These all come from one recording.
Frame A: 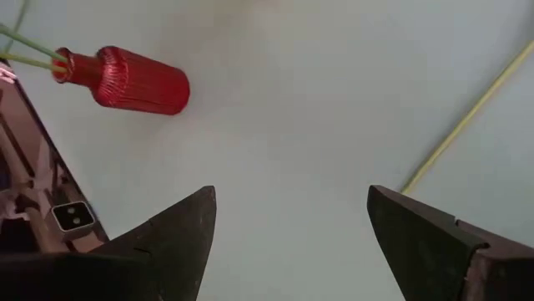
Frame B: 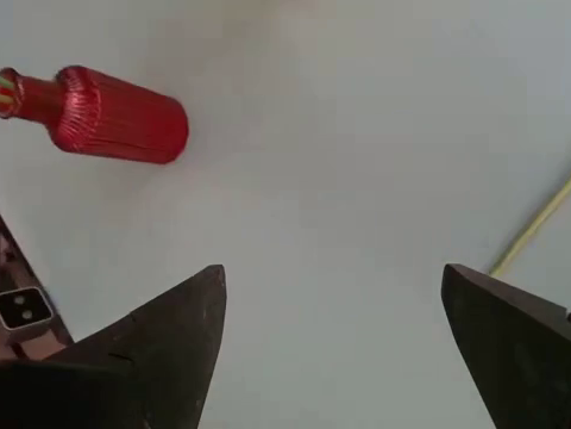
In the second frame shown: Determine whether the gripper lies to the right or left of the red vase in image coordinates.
Right.
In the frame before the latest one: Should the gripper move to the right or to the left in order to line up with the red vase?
Left.
